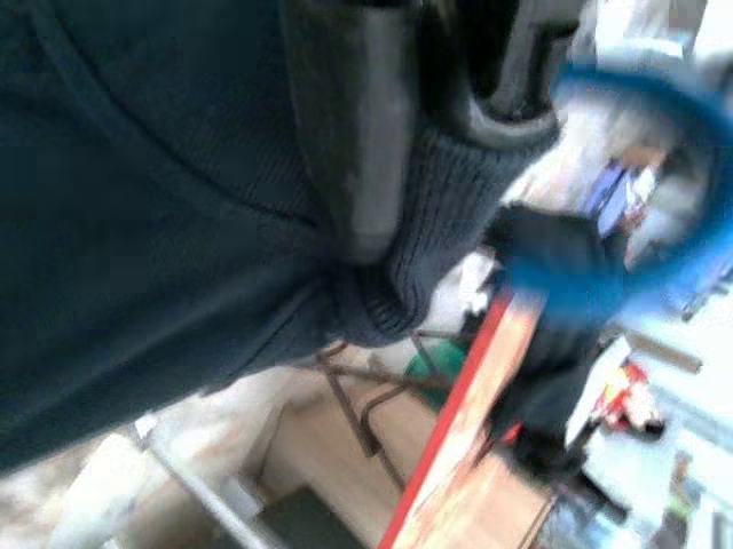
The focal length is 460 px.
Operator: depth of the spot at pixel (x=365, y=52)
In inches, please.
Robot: It's about 2.5 in away.
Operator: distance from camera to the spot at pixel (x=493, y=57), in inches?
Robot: 2.5 in.
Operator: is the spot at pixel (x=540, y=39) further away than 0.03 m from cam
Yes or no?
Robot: yes
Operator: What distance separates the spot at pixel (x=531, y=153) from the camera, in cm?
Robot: Around 7.0 cm.
